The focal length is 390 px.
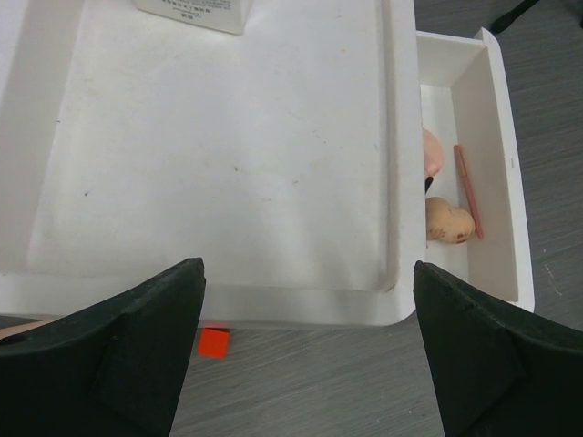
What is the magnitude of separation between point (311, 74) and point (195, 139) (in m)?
0.07

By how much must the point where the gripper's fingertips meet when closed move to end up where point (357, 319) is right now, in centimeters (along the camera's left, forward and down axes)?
(-2.2, 1.6, 2.4)

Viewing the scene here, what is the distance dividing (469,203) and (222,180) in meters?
0.26

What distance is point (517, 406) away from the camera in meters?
0.07

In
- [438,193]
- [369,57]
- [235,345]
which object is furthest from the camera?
[235,345]

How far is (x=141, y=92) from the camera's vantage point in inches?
8.03

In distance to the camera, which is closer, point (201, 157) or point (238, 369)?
point (201, 157)

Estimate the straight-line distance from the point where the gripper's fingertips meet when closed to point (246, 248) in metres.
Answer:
0.04

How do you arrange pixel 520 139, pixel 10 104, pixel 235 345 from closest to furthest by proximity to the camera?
1. pixel 10 104
2. pixel 235 345
3. pixel 520 139

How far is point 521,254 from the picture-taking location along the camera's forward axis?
29.7 cm

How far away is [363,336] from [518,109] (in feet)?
1.20

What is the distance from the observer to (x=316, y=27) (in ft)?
0.73

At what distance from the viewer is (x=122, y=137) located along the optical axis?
197 millimetres

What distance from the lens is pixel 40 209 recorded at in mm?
183

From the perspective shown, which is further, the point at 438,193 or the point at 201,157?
the point at 438,193

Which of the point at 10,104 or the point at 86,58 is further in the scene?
the point at 86,58

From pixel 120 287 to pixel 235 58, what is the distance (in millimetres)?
132

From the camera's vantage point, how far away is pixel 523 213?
1.006ft

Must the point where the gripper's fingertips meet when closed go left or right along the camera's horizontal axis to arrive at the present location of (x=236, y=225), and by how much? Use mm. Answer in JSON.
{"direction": "left", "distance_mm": 32}

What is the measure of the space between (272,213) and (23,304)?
104 mm

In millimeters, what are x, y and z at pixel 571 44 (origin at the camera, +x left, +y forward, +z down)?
(-408, 546, -254)

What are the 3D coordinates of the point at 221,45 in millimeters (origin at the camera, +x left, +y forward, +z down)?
(37, 215, -93)

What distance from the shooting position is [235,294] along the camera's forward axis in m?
0.16

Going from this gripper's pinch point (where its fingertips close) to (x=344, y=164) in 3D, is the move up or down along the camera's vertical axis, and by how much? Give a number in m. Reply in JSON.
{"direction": "up", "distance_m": 0.046}

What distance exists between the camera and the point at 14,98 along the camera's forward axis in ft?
0.56

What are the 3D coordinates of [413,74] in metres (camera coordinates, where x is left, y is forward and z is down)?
(-0.066, 0.211, -0.079)

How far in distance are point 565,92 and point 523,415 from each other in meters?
0.60
